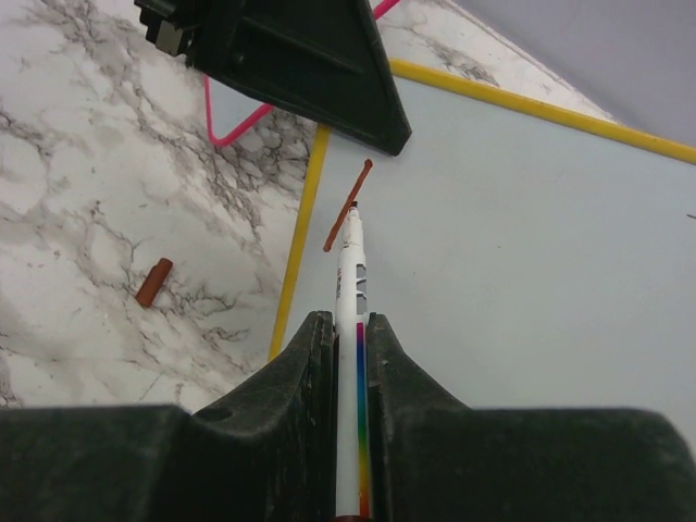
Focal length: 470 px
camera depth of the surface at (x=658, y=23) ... 19.2 in.
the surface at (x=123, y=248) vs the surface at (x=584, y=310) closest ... The surface at (x=584, y=310).
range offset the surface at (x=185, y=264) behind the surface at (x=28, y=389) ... 2.3 in.
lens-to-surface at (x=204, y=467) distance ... 1.3 in.
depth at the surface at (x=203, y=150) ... 17.6 in.
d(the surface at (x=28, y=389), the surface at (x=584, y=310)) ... 14.4 in.
